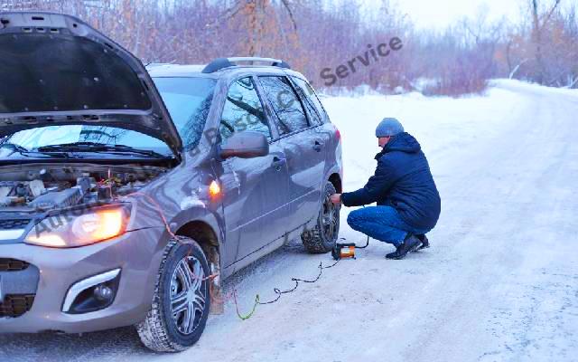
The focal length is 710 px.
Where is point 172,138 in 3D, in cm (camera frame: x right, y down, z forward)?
(-74, -27, 450)

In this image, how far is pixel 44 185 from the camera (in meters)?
4.64

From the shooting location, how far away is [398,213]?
22.2 feet

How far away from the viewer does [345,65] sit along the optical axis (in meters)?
25.5

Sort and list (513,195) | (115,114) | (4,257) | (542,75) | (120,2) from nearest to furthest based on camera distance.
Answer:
(4,257), (115,114), (513,195), (120,2), (542,75)

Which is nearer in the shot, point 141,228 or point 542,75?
point 141,228

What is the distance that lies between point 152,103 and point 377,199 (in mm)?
3174

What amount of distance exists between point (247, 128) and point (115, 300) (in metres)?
1.95

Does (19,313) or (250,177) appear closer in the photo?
(19,313)

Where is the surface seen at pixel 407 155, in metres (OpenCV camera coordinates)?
(1.13, -0.24, 6.77)

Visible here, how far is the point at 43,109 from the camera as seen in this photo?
455cm

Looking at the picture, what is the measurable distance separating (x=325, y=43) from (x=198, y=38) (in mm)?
9394

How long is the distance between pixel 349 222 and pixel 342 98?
16.3 metres

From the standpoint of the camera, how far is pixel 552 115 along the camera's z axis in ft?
80.6

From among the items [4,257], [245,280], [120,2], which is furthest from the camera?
[120,2]

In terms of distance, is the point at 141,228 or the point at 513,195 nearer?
the point at 141,228

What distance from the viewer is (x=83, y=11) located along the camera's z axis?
11688mm

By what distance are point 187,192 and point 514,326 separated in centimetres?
236

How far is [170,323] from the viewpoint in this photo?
13.7ft

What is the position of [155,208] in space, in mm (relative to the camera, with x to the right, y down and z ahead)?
(-769, 159, 4113)

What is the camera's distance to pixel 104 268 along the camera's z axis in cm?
379

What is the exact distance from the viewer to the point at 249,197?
5.13 meters

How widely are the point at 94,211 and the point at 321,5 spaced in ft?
74.9
